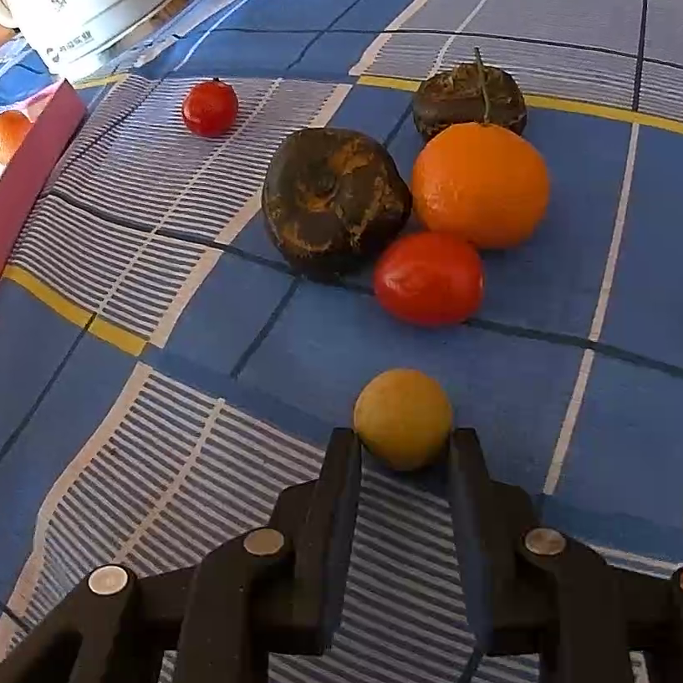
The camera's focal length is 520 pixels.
Is the lone tomato seen at (211, 107)'s pixel column index in the image higher than the red tomato seen at (427, 277)'s? Answer in JSON.
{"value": "no"}
In a depth visualization where nearer surfaces are drawn brighter, which would appear brighter, the small yellow fruit seen at (402, 415) or the lone tomato seen at (211, 107)? Answer in JSON.
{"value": "the small yellow fruit"}
If I flick the lone tomato seen at (211, 107) sideways toward whichever left-or-right border of the image is closest, does it go left or right? Answer in JSON.
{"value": "left"}
